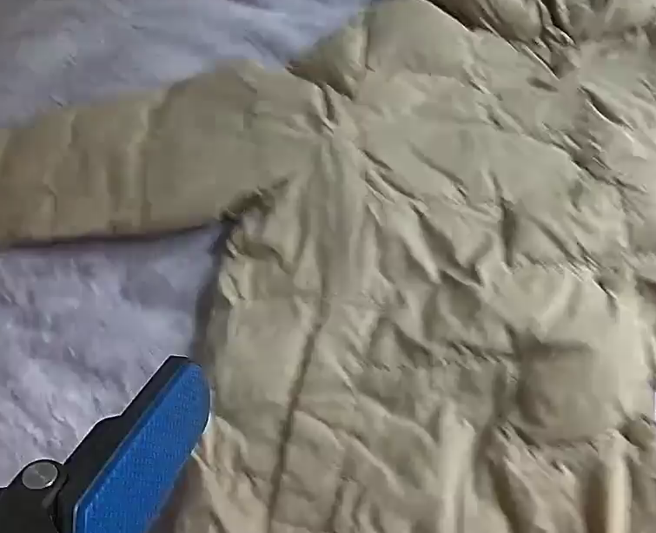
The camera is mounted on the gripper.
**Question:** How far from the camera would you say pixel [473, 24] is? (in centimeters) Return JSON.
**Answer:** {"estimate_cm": 44.4}

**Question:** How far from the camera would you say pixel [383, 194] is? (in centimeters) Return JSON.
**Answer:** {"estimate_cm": 37.4}

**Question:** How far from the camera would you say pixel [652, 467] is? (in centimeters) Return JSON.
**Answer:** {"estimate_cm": 24.6}

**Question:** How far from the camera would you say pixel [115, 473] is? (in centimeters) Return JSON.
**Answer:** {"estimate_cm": 8.5}

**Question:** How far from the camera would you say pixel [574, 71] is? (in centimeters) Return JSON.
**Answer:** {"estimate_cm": 37.4}

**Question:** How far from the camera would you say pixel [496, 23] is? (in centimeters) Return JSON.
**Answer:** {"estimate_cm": 43.1}

